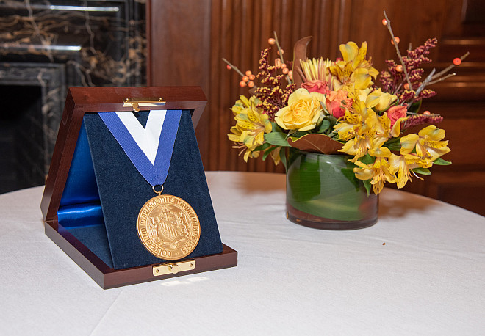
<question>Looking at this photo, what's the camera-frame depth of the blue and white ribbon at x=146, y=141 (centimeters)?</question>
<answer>Its depth is about 90.1 centimeters.</answer>
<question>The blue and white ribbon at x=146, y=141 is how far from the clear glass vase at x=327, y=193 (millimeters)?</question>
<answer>My estimate is 258 millimeters.</answer>
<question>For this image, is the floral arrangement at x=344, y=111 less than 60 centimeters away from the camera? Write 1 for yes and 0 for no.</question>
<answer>0</answer>
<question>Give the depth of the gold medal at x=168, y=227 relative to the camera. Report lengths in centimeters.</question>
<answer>87.4 centimeters or so.</answer>
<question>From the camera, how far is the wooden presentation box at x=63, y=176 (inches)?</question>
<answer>37.0 inches from the camera.</answer>
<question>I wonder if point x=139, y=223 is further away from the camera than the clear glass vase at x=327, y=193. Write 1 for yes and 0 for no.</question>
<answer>0</answer>
